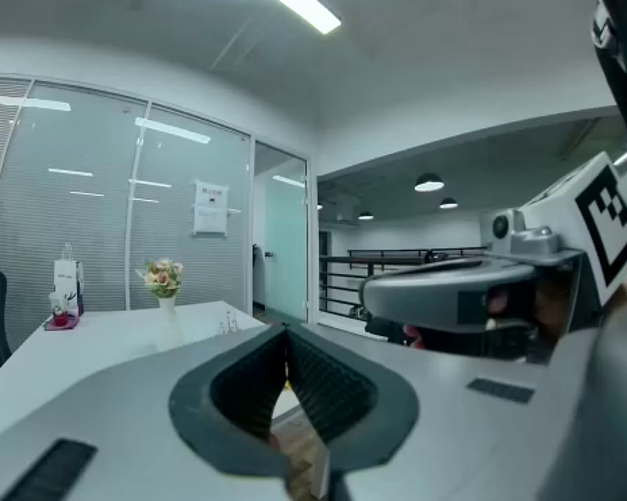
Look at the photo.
**Question:** Locate a flower vase and estimate the distance from the camera (m). It may not be in the frame, in which case answer "N/A".
**Answer:** (x=166, y=285), 0.54 m

**Question:** Could you tell me how far apart pixel (x=219, y=83) and pixel (x=160, y=118) really are?
**Answer:** 0.89 m.

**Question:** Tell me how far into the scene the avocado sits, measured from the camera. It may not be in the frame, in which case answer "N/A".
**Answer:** N/A

**Question:** Check: pixel (x=434, y=241) nearer than 3 m to camera? Write 1 for yes and 0 for no.
**Answer:** 0

